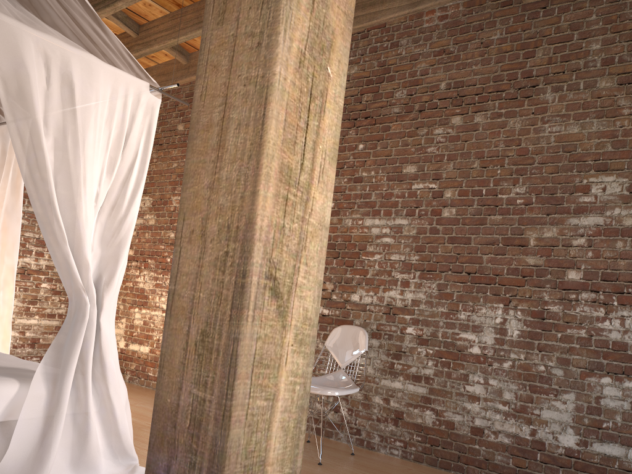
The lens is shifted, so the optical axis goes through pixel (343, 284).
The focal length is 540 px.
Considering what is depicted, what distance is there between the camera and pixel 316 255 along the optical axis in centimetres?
144

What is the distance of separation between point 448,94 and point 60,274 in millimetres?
2823

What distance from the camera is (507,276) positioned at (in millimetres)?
3569

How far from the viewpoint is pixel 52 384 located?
266cm

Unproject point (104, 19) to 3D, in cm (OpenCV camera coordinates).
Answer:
(-222, -245, 505)

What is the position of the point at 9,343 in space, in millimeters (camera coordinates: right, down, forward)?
(-2356, 420, 3848)

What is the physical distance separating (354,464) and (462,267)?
151 centimetres

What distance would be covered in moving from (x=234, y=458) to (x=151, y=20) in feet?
16.3

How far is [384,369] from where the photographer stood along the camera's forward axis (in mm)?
4010

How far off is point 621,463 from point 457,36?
10.0 ft

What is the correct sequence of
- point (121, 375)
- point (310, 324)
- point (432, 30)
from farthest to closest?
point (432, 30), point (121, 375), point (310, 324)

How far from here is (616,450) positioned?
3110 mm

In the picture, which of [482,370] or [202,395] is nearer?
[202,395]

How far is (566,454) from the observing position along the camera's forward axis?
325cm

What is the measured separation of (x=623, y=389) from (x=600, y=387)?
12cm

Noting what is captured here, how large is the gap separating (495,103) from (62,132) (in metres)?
2.69

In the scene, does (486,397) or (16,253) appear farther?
(16,253)

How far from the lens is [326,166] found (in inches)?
57.1

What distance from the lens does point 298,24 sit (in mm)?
1322

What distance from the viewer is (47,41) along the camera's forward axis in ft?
8.08

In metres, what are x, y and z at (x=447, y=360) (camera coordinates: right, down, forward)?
(0.72, 0.53, 3.74)

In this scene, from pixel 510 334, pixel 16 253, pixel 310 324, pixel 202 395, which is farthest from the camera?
pixel 16 253
